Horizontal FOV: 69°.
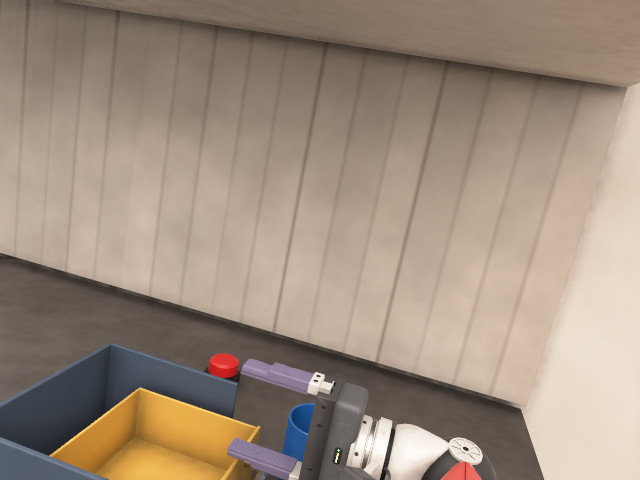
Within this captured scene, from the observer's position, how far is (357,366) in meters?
1.019

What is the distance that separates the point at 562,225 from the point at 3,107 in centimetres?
129.0

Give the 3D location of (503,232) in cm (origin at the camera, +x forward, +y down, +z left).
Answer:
(90.1, -1.5, -35.5)

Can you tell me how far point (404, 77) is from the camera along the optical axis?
0.899 metres

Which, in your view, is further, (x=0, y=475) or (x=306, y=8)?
(x=306, y=8)

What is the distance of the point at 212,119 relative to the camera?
3.311 feet

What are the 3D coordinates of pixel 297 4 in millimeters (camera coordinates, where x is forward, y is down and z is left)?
(697, -353, 34)

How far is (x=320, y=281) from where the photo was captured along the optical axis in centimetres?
100.9

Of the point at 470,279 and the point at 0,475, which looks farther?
the point at 470,279

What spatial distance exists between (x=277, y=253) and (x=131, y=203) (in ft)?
1.227

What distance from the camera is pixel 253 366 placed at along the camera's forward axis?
0.486 m

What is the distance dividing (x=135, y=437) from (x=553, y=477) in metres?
0.880

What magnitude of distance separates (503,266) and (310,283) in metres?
0.396

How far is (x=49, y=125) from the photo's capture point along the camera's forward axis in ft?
3.650

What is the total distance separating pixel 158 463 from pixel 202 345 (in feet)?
1.219

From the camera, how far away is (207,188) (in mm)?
1038

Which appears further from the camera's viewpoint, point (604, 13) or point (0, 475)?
point (604, 13)

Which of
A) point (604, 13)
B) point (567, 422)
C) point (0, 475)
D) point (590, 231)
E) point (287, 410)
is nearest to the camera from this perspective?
point (0, 475)

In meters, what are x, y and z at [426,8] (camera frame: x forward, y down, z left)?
(0.598, -0.297, -0.137)

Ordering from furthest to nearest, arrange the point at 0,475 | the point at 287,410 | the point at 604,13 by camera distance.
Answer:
1. the point at 287,410
2. the point at 604,13
3. the point at 0,475

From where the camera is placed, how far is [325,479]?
46.8cm

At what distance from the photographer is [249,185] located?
101.3 centimetres

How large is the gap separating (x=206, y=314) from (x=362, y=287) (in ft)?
1.372
